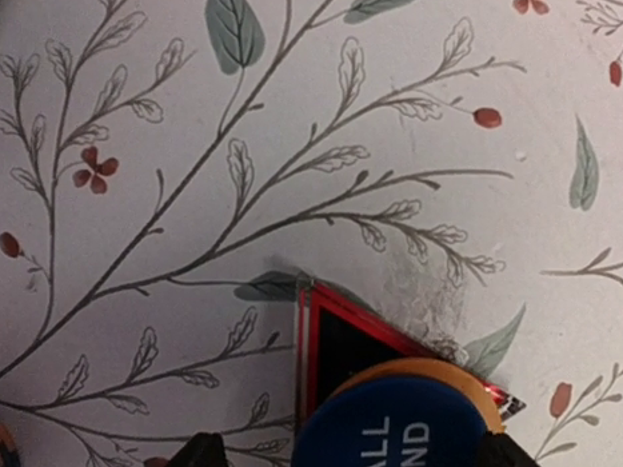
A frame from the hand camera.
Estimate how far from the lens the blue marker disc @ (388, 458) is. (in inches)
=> 3.5
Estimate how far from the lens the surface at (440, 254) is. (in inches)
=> 4.3
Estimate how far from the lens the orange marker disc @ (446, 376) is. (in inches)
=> 3.7
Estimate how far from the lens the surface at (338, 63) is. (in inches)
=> 4.2
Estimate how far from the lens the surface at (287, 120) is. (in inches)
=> 4.2
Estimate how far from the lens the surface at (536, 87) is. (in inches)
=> 4.3
